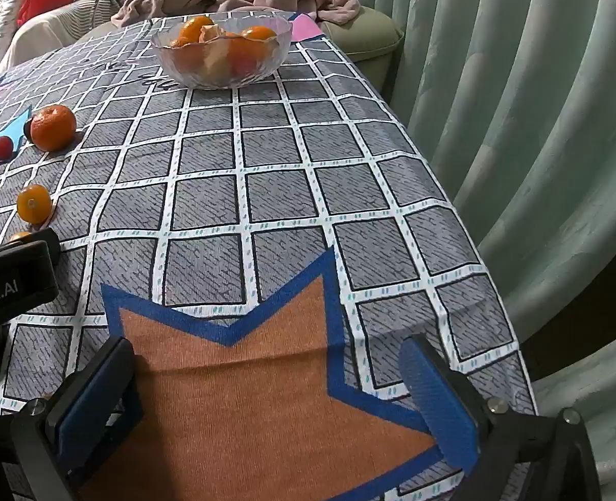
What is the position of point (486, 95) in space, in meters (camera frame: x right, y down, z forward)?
(0.365, -0.299, 0.496)

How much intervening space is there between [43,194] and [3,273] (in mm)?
84

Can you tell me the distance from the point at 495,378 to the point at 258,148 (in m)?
0.18

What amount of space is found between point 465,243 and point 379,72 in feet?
2.77

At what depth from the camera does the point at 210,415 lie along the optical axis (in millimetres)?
94

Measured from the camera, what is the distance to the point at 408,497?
0.08m

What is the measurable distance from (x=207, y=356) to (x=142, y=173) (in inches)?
4.69

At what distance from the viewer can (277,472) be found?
0.279 ft

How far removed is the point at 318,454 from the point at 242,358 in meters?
0.04

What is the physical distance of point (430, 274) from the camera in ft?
0.45

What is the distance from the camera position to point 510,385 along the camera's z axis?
0.11 m

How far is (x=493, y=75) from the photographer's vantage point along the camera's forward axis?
0.46 m

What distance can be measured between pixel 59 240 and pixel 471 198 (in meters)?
0.68

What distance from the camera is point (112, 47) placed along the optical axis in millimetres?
334

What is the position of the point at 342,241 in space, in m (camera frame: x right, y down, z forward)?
(0.016, -0.004, 0.146)

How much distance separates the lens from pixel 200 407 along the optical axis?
9.5cm

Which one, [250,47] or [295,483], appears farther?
[250,47]

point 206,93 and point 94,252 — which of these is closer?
point 94,252

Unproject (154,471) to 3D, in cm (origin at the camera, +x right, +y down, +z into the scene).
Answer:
(-4.9, 7.6, 7.8)

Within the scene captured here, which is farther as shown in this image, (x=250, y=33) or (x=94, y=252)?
(x=250, y=33)

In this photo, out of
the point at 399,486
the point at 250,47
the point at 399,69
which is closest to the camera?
the point at 399,486

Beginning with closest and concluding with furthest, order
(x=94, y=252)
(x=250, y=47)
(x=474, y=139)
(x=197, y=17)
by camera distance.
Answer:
(x=94, y=252) < (x=250, y=47) < (x=197, y=17) < (x=474, y=139)

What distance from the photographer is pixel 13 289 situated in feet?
0.23
